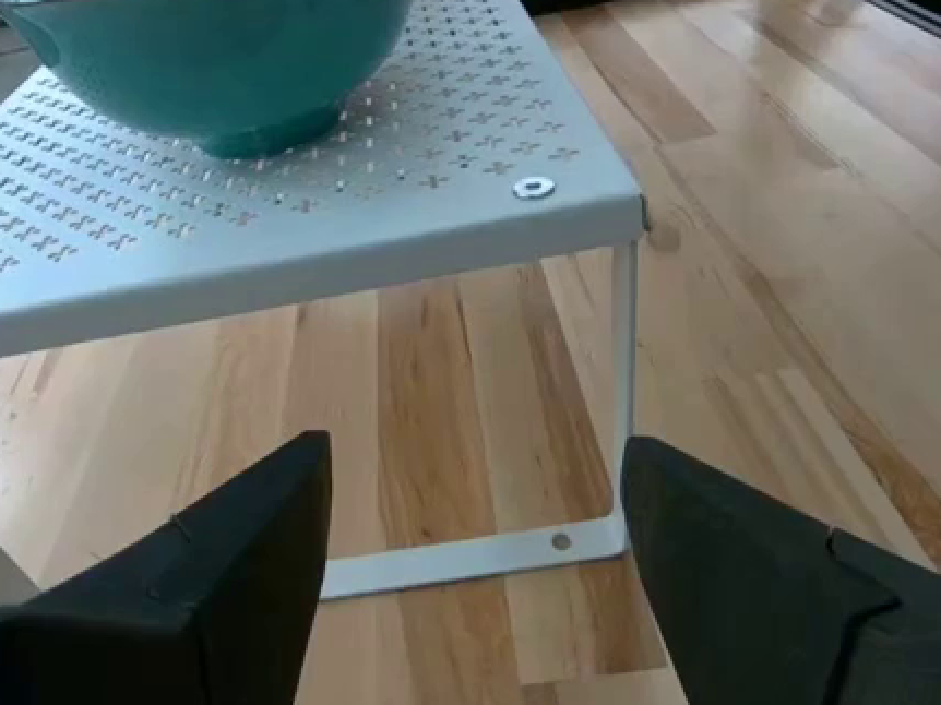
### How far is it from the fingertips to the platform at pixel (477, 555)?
about 14.9 centimetres

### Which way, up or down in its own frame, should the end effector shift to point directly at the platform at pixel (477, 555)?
down

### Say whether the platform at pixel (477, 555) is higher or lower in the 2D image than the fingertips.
lower

